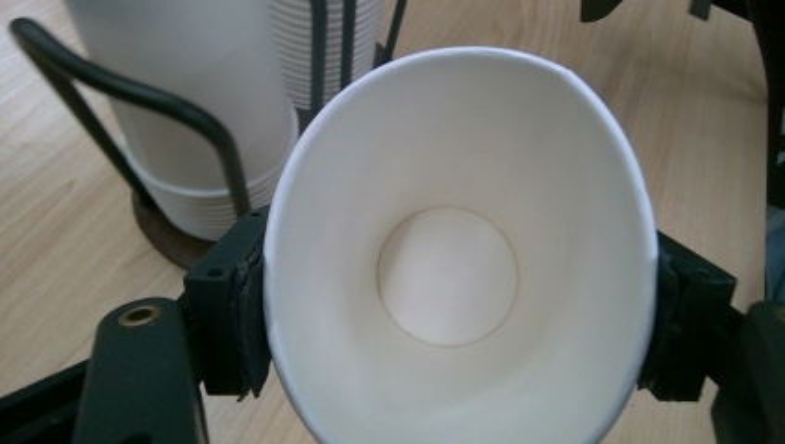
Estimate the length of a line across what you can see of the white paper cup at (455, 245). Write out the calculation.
True size: about 7.0 cm
Endpoints: (265, 247), (654, 244)
Size in the image = sqrt((654 - 265)^2 + (247 - 244)^2) = 389 px
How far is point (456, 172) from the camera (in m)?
0.11
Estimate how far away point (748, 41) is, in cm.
41.2
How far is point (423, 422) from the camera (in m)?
0.08
